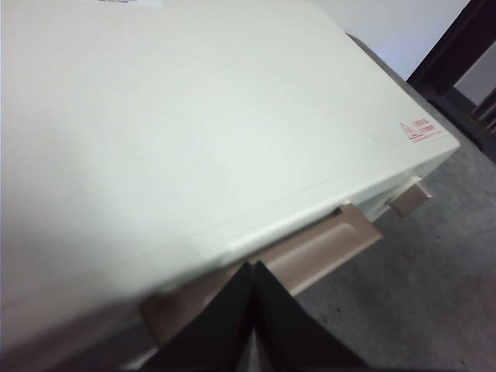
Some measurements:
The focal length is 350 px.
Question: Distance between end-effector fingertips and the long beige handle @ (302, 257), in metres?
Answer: 0.054 metres.

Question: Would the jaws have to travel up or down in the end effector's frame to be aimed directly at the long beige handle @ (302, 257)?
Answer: Down.

